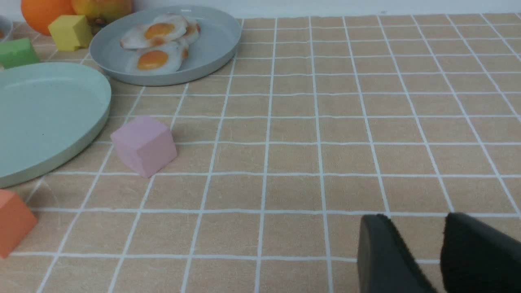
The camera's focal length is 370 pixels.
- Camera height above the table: 9 inches
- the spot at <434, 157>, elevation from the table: 0 inches
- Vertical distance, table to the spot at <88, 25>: 1 inch
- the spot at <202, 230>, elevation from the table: 0 inches
